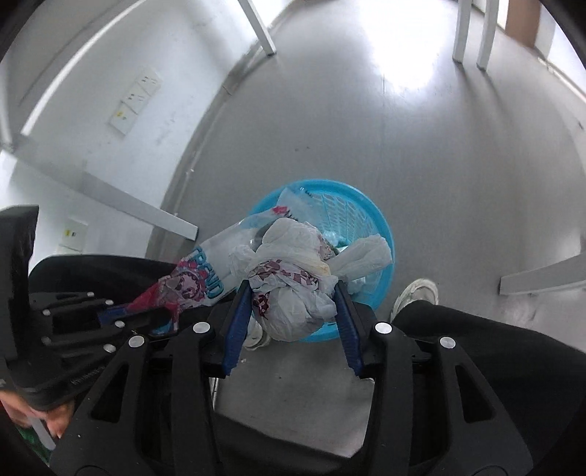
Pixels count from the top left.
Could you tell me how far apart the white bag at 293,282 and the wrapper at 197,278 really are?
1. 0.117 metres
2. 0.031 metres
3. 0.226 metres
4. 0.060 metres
1.
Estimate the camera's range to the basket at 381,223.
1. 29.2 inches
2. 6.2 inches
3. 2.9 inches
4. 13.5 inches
4.
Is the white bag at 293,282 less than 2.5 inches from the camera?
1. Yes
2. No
2.
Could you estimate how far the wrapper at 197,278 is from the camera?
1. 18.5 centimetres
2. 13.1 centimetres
1.
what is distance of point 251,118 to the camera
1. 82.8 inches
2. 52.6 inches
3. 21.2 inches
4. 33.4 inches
4.
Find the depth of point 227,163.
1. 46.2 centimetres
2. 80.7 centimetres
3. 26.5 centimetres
2.
